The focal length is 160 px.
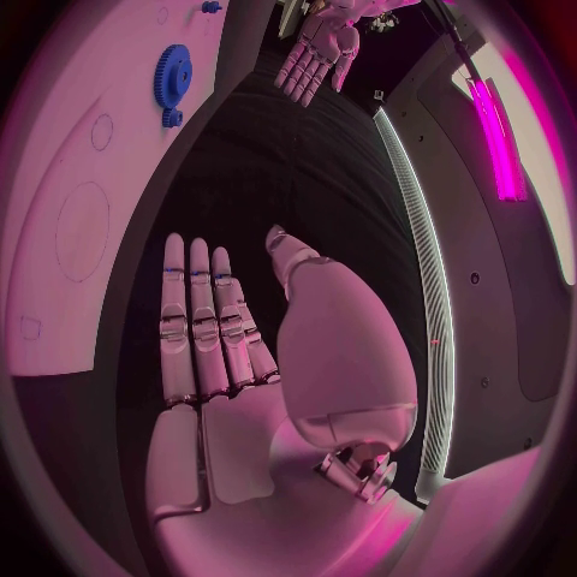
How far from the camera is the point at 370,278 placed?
907 mm

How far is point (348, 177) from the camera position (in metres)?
1.03

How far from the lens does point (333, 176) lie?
37.55 inches
